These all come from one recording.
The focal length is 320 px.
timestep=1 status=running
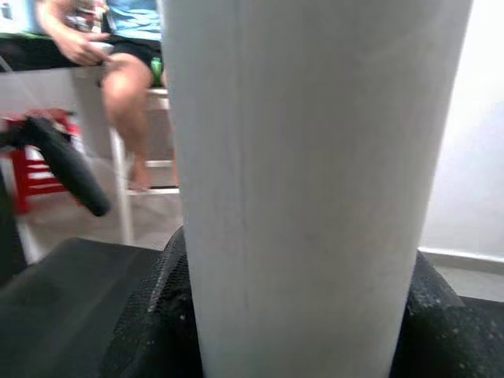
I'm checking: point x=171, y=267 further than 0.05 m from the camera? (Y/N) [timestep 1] Y
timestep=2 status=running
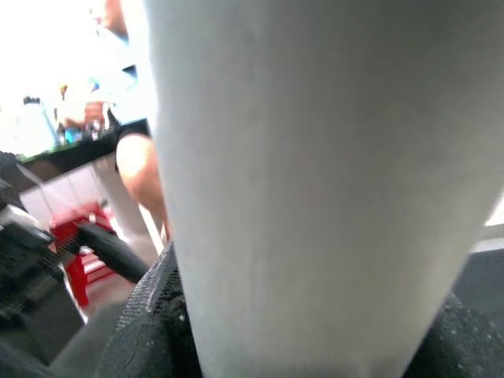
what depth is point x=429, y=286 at 0.056 m
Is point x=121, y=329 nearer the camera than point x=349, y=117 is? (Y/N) N
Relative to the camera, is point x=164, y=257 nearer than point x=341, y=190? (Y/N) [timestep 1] N
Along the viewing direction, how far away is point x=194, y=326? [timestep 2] 0.062 m
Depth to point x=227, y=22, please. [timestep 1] 0.040 m
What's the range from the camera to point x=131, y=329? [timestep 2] 0.060 m
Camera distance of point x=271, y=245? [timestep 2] 0.048 m
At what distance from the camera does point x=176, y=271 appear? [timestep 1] 0.065 m
